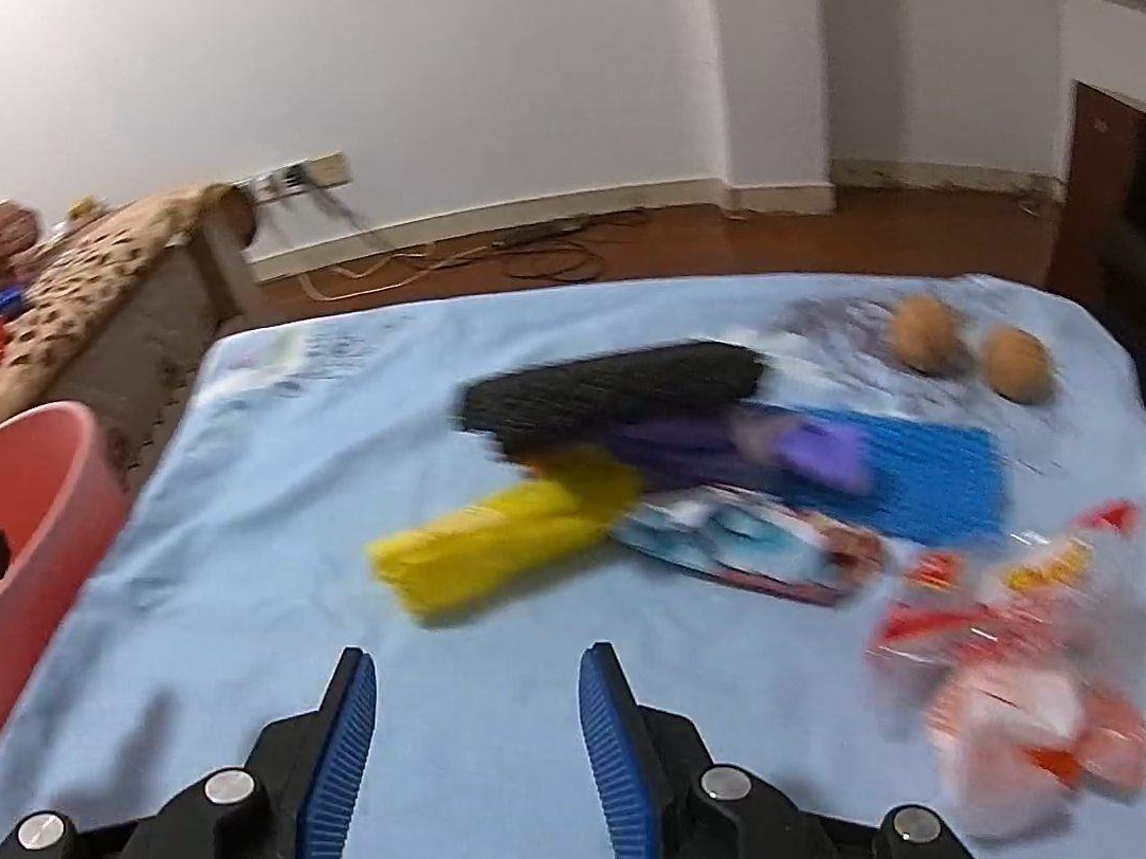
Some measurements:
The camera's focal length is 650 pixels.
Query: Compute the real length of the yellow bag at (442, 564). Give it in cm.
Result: It measures roughly 9.1 cm.
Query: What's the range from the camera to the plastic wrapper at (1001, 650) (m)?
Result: It's roughly 0.116 m from the lens.
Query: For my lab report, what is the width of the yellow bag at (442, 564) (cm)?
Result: Something like 2.8 cm.
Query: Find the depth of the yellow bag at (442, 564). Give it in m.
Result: 0.212 m, roughly.
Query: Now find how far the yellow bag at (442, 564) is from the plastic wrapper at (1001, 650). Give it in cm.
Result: Best guess: 16.8 cm.
